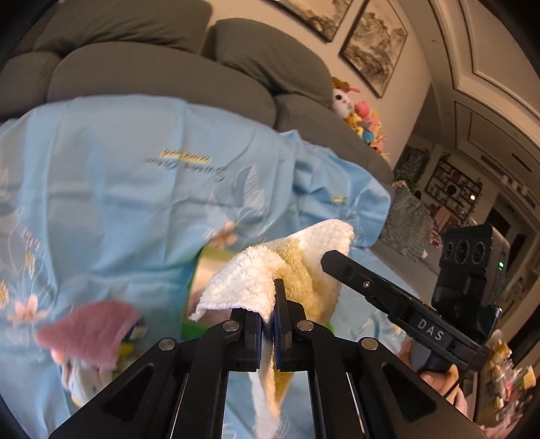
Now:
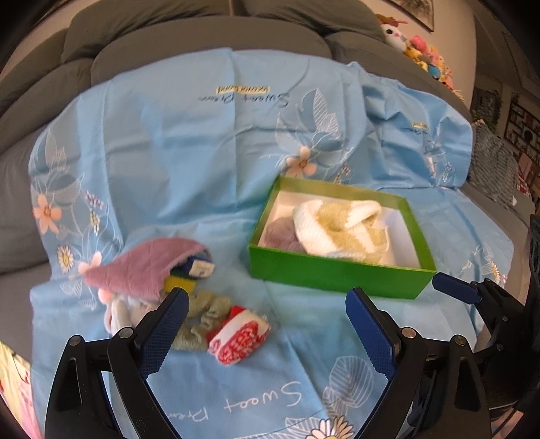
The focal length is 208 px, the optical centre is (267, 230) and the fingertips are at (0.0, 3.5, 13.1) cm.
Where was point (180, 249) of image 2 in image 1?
[121, 315]
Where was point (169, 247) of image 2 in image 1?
[111, 312]
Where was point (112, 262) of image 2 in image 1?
[61, 323]
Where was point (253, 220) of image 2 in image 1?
[177, 285]
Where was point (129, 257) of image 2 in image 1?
[76, 320]
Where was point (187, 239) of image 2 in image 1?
[124, 303]
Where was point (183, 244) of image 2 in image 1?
[122, 309]
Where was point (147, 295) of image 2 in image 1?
[104, 364]
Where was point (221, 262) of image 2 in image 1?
[150, 324]
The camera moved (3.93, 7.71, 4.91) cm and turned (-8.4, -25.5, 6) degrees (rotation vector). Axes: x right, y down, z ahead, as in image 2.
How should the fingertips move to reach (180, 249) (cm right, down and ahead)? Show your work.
Match in image 1: (121, 315)
Lens distortion: too large to triangulate
Depth by eye ~ 26.6 cm
Right of the camera ~ -11.9 cm
Down from the camera ~ 2.6 cm
Offset = (right, down, depth) - fingertips = (-11.9, 2.6, 26.6) - (0.0, 3.5, 13.1) = (-11.9, -0.9, 13.5) cm
If I closed now, would that point be between the fingertips? no
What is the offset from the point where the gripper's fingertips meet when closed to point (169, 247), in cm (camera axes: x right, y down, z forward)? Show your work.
Match in image 1: (111, 312)
Lens distortion: too large to triangulate
Depth by eye ~ 26.5 cm
Right of the camera ~ -13.6 cm
Down from the camera ~ 2.3 cm
Offset = (right, down, depth) - fingertips = (-13.6, 2.3, 26.5) - (0.0, 3.5, 13.1) = (-13.6, -1.2, 13.4) cm
If I closed now, would that point be between the fingertips? no
